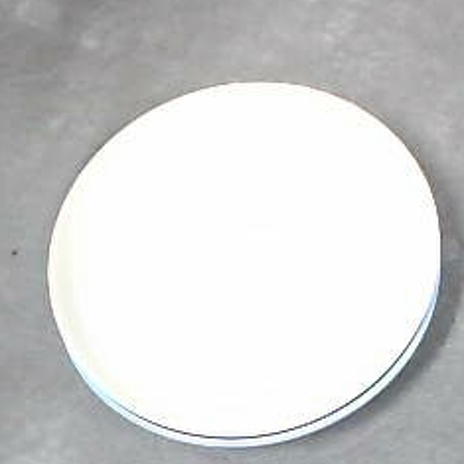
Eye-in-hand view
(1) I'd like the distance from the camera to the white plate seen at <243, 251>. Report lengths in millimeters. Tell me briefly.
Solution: The z-distance from the camera to the white plate seen at <243, 251> is 482 mm.
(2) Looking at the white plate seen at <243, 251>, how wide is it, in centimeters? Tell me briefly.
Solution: Side to side, the width of the white plate seen at <243, 251> is about 20.5 cm.
